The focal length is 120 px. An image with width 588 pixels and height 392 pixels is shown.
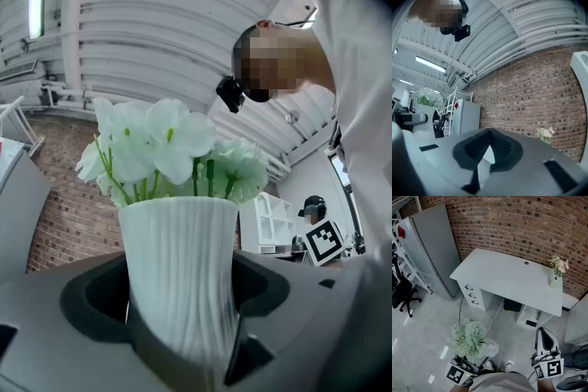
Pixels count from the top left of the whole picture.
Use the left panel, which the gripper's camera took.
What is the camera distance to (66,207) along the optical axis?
0.746m

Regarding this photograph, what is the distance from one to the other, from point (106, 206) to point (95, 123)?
3.961 ft

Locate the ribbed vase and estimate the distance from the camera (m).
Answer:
(177, 246), 0.065 m

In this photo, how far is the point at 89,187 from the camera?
90.4cm

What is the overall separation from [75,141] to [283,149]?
333.0 cm

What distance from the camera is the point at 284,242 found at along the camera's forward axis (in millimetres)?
1485

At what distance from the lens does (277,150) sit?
2.148 m

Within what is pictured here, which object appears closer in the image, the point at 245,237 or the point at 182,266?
the point at 182,266

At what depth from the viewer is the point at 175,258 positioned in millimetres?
64

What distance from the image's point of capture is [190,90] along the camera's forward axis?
127.7 centimetres

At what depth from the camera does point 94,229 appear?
824 millimetres

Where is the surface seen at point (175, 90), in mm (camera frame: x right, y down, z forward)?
(-229, -1366, 1260)

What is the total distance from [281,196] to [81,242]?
3.189 meters

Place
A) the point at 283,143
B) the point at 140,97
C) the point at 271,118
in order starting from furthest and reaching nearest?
the point at 283,143 > the point at 271,118 > the point at 140,97

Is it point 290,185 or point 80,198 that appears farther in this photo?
point 290,185

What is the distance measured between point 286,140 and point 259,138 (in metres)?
0.573

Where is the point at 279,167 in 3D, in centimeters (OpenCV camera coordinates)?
(154.9, -50.4, 205.5)

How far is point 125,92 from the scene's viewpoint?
3.826 feet
